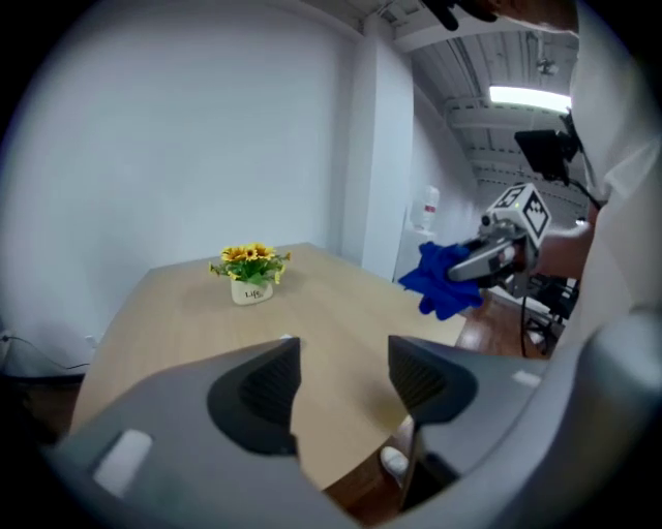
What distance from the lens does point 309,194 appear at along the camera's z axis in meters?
0.91

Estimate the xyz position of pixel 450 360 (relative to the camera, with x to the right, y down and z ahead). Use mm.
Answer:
(64, 55, 65)

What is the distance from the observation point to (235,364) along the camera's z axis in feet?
0.20

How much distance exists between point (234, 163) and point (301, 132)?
0.42 metres

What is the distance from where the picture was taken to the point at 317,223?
1005mm

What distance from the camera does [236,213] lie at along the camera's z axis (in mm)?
681

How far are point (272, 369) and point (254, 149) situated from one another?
899mm

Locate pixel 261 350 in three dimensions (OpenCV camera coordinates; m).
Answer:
(-0.045, 0.056, 0.083)

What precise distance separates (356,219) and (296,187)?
434 mm

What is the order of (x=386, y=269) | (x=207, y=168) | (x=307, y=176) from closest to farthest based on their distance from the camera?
1. (x=207, y=168)
2. (x=307, y=176)
3. (x=386, y=269)

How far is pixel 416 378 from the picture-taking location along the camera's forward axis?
8.3 centimetres

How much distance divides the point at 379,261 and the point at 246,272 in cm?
97.7

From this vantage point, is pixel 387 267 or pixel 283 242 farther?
pixel 387 267

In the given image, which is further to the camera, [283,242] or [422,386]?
[283,242]

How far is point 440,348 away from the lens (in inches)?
3.18

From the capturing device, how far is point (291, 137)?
0.71 meters

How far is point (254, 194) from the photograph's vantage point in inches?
27.93

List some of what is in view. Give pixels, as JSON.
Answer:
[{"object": "blue wad", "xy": [440, 278]}]
